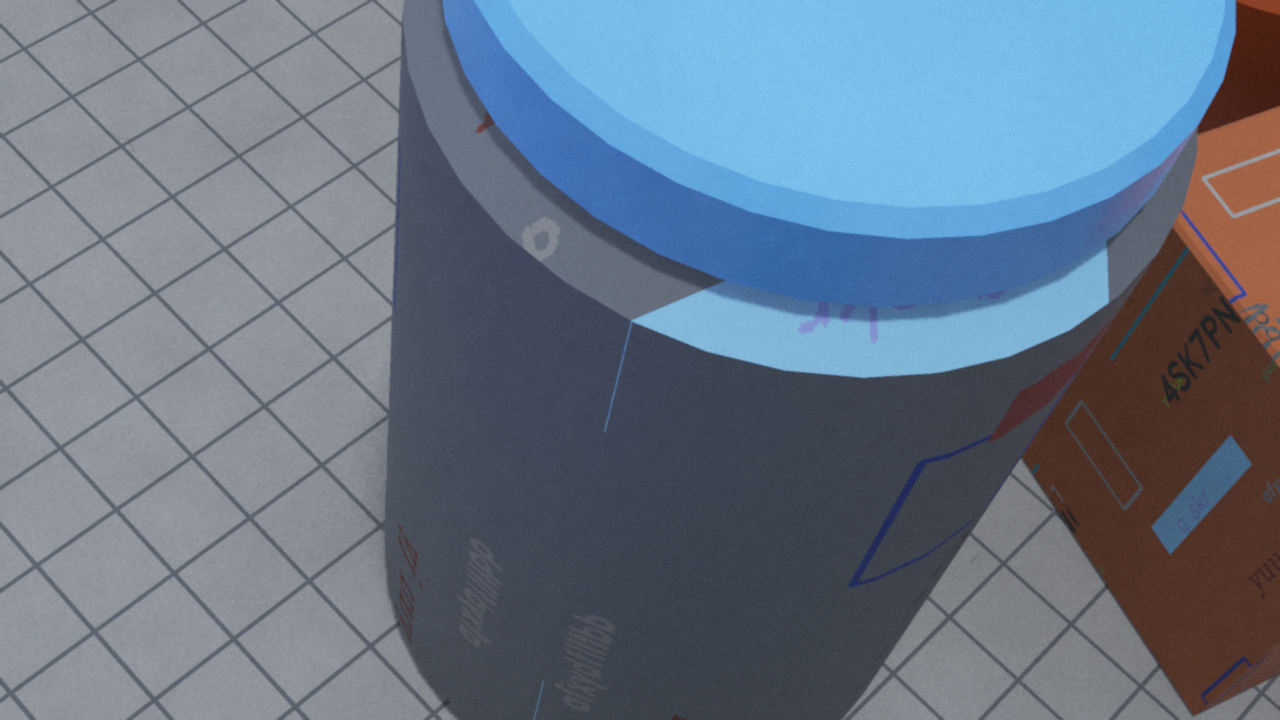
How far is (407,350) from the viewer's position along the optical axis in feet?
0.719

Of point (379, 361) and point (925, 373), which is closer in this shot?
point (925, 373)

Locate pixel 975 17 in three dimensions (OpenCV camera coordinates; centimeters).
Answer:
(3.3, -3.3, 16.9)

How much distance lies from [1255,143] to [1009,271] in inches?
5.07

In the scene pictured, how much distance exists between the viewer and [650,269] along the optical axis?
6.59 inches

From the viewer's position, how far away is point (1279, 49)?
33.5 cm

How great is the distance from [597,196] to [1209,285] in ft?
0.434

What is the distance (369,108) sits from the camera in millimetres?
347

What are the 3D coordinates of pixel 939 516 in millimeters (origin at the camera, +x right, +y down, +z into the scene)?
(36, 19, 207)

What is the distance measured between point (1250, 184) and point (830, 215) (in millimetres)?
140

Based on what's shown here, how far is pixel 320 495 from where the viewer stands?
30.0 cm

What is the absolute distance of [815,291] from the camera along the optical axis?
0.163 metres

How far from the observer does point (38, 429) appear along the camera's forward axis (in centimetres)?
29.9

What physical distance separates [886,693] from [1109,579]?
0.048 meters

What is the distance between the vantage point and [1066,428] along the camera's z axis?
0.307m

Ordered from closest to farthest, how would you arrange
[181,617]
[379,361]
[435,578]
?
[435,578]
[181,617]
[379,361]

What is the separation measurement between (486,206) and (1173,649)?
178 mm

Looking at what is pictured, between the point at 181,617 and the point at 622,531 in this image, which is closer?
the point at 622,531

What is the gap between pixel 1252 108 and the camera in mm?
350

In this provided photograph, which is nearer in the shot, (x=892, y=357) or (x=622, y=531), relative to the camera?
(x=892, y=357)

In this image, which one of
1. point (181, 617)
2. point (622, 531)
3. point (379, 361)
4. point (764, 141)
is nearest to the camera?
point (764, 141)

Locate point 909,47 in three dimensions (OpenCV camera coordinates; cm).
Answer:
(2.6, -3.0, 16.5)

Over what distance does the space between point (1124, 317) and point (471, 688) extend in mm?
120
